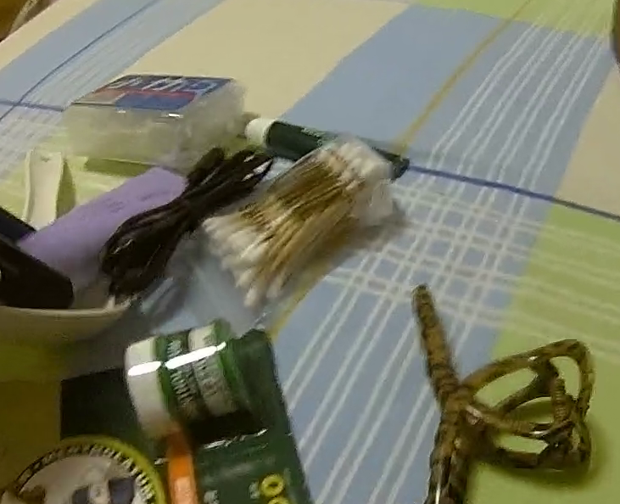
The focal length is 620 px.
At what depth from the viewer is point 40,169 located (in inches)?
13.14

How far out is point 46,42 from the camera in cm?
48.8

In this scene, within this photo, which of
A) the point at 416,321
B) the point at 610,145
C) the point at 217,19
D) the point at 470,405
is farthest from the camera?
the point at 217,19

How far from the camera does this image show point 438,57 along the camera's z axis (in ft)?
1.170

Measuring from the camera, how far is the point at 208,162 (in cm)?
27.5

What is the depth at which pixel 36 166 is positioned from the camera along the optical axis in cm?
33.7

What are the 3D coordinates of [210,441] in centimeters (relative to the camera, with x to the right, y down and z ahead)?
(-3.3, 5.9, 19.5)

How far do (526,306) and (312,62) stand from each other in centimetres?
21.7

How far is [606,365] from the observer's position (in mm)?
195

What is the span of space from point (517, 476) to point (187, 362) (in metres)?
0.105

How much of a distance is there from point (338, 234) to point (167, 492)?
122 mm

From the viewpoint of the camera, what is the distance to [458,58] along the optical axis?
0.352m

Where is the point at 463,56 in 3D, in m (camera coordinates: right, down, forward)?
(0.085, -0.117, 0.354)

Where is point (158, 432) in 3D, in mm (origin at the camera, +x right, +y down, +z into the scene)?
(-49, 54, 189)

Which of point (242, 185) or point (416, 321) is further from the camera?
point (242, 185)

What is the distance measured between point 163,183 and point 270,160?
4.8 centimetres

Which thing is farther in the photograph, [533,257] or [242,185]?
[242,185]

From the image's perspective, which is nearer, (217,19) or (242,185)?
(242,185)

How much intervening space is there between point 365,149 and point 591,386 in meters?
0.129

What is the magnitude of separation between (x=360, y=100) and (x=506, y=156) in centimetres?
8.9

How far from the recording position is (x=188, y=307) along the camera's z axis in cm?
24.3

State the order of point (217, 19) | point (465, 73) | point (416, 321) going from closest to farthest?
point (416, 321), point (465, 73), point (217, 19)

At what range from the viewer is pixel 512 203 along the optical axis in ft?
0.849
